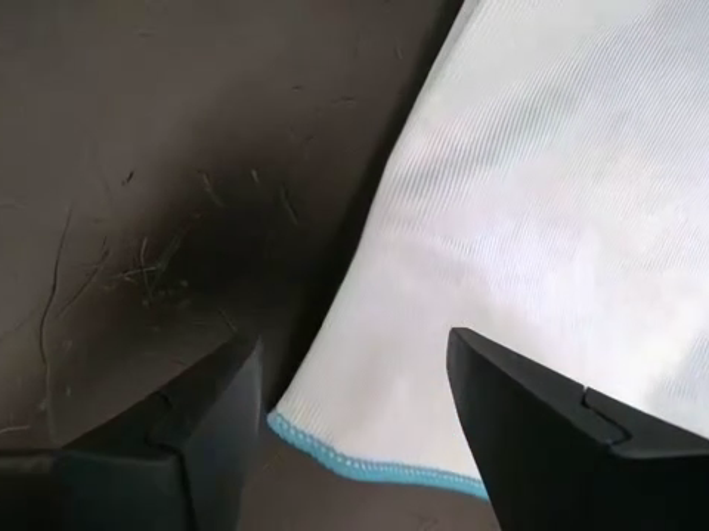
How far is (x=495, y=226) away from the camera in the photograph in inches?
6.31

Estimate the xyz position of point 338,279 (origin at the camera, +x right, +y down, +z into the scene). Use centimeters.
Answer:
(-0.5, 0.4, 14.9)

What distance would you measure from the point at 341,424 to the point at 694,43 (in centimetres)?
17.4

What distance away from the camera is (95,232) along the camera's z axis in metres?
0.13

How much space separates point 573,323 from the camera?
176mm

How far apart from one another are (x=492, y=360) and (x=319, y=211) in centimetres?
7.4

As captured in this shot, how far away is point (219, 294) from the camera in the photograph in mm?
139

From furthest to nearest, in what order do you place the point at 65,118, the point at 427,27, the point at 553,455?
1. the point at 427,27
2. the point at 65,118
3. the point at 553,455

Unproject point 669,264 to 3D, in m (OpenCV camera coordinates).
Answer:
(0.115, 0.000, 0.184)

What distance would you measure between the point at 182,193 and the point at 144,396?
6.2 centimetres

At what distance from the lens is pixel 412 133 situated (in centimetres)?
14.8

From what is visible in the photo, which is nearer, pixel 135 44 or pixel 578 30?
pixel 135 44

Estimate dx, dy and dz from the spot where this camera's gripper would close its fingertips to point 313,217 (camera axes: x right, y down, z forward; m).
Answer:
(-0.013, -0.034, 0.034)

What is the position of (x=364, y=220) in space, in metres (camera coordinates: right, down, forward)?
(0.003, -0.014, 0.148)

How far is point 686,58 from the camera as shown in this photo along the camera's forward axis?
0.559 ft

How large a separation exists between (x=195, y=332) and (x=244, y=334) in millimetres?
14

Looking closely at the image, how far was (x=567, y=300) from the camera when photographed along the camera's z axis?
0.17 metres

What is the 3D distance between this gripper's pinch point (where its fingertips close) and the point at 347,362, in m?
0.04

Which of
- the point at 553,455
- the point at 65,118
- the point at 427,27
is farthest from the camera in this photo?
the point at 427,27

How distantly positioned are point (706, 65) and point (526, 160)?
0.07m

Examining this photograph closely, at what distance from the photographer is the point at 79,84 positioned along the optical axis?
120mm

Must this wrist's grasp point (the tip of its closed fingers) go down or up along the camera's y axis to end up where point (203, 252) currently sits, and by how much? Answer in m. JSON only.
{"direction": "up", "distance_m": 0.024}

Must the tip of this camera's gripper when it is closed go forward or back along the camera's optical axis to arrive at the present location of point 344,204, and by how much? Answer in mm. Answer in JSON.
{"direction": "forward", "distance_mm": 36}

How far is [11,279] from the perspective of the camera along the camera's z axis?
0.12 meters

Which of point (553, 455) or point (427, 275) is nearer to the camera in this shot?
point (553, 455)

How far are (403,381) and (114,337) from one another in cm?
9.2

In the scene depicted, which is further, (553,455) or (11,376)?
(11,376)
